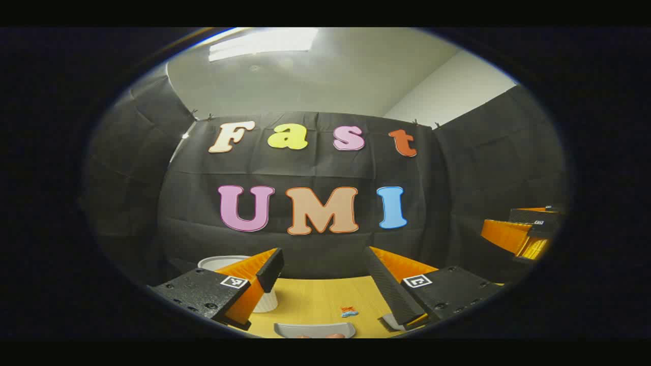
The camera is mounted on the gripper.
**How far into the scene is the surface at (x=383, y=220), counting from the camera?
Options: 87 centimeters | 61 centimeters | 43 centimeters**
61 centimeters

**How far into the scene is the surface at (x=384, y=238), counting from the camera?
Options: 119 centimeters | 234 centimeters | 60 centimeters**
60 centimeters

**How far into the scene is the surface at (x=331, y=157), counting from the camera?
Options: 131 centimeters | 63 centimeters**
63 centimeters

**How far into the scene is the surface at (x=406, y=208), counting from the camera?
Options: 63 centimeters | 314 centimeters | 108 centimeters | 184 centimeters**
63 centimeters

**How far into the scene is the surface at (x=317, y=262), counting from the camera?
Options: 206 centimeters | 389 centimeters | 109 centimeters | 58 centimeters**
58 centimeters

**How far into the scene is the surface at (x=184, y=191), counting from the camera?
Options: 109 centimeters | 55 centimeters | 78 centimeters**
55 centimeters

**How much distance separates the camera from the surface at (x=193, y=234)?
Options: 90 centimeters | 54 centimeters | 150 centimeters**
54 centimeters

